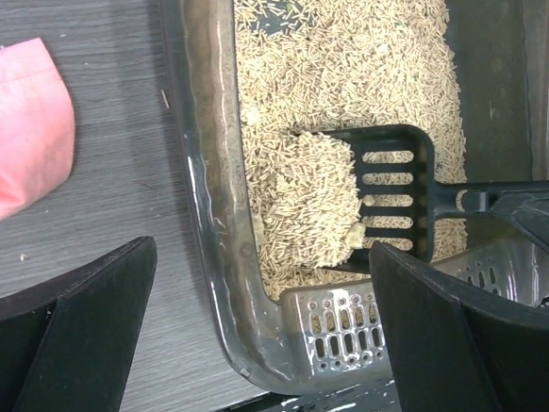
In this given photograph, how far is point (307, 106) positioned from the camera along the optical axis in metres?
0.276

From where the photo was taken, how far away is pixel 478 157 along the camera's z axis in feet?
1.027

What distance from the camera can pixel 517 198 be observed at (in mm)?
211

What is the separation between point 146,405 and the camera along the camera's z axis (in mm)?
274

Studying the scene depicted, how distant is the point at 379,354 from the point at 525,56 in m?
0.233

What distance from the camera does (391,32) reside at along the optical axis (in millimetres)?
296

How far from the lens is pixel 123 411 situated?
269 mm

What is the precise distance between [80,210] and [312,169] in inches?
6.43

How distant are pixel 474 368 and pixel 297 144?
20.9 cm

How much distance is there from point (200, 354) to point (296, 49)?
24.3 cm

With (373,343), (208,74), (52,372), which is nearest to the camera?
(52,372)

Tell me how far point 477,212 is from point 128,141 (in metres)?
0.231

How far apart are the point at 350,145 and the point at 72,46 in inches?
7.88

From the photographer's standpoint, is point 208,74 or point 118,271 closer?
point 118,271

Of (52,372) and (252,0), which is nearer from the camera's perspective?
(52,372)

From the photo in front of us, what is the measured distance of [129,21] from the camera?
0.814ft

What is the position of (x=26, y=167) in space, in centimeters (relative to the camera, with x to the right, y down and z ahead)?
(-14.5, -2.3, 21.2)

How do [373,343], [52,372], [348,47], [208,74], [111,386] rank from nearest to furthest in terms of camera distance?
1. [52,372]
2. [111,386]
3. [208,74]
4. [373,343]
5. [348,47]

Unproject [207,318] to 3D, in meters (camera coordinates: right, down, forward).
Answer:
(-0.052, 0.086, 0.283)

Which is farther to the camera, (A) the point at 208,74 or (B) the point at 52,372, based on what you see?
(A) the point at 208,74

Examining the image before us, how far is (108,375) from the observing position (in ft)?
0.341

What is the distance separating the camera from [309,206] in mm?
266

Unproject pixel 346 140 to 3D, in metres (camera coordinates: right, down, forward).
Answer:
(0.052, -0.047, 0.266)
